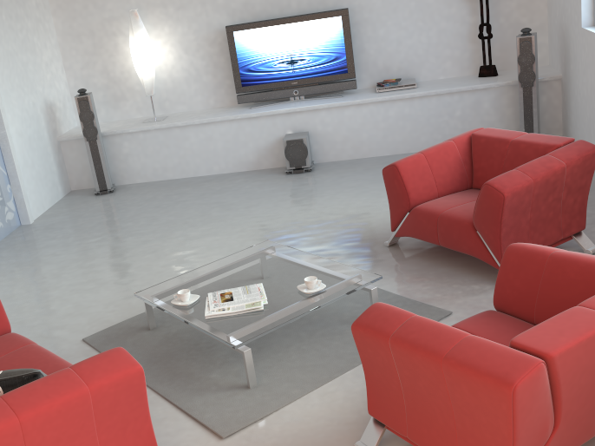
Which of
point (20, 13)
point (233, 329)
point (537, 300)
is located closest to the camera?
point (537, 300)

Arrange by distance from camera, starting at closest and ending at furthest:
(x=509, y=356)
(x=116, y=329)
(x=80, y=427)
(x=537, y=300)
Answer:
1. (x=509, y=356)
2. (x=80, y=427)
3. (x=537, y=300)
4. (x=116, y=329)

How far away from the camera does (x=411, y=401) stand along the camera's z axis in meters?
3.24

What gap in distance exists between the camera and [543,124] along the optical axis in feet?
26.8

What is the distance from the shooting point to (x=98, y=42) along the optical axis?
8.93 m

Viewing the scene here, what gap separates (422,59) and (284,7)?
1.65 m

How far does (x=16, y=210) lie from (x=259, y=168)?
2.65 metres

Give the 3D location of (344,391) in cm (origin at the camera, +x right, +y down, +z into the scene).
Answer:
(25, 88, 403)

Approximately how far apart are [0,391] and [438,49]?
6667 mm

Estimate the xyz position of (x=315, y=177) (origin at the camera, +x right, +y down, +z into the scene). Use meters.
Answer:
(0.18, -0.47, 8.01)

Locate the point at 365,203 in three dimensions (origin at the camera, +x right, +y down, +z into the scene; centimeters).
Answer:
(61, -18, 696)

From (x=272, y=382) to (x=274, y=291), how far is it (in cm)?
64

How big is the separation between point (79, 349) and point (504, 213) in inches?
111

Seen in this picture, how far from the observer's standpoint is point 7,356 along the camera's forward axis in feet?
13.3

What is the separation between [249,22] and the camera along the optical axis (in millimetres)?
8693

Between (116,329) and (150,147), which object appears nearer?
(116,329)

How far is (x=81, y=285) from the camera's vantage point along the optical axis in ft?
19.7

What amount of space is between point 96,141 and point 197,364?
15.0ft

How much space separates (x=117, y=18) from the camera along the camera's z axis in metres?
8.82

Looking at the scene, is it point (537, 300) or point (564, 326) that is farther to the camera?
point (537, 300)

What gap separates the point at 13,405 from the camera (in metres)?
2.94

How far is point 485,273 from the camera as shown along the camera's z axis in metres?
5.19

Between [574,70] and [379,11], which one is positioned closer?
[574,70]
